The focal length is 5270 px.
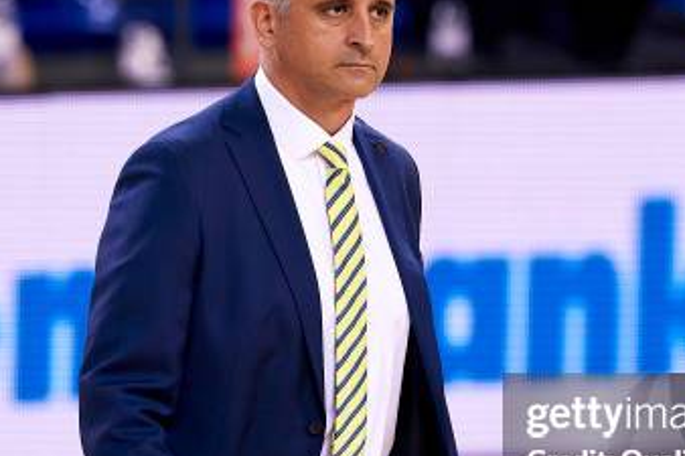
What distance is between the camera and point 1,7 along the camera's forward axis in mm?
22669

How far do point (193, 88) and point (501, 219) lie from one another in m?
1.07

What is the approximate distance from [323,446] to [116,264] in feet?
1.71

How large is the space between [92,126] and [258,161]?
9.47m

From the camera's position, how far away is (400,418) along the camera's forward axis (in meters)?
7.50

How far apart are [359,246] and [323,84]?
27cm

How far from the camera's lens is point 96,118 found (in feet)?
54.7

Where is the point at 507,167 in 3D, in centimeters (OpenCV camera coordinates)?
(53, -19, 1681)

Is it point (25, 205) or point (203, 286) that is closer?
point (203, 286)

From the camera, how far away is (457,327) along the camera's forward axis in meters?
16.1

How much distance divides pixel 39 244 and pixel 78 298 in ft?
0.93

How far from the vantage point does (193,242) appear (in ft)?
22.8

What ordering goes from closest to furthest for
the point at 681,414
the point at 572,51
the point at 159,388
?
the point at 159,388 → the point at 681,414 → the point at 572,51

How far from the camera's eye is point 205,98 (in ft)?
55.0

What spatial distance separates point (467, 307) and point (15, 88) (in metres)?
1.64

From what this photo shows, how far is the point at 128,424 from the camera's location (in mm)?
6758

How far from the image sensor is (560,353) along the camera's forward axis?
52.5ft

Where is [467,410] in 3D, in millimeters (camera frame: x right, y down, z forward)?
(386, 565, 16304)

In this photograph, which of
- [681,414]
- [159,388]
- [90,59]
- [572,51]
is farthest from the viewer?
[90,59]

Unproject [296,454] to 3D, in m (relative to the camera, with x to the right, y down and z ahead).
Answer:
(-0.06, 0.31, 7.15)

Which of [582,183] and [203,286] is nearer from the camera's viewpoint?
[203,286]

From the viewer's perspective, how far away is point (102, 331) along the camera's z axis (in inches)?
270

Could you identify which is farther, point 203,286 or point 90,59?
point 90,59
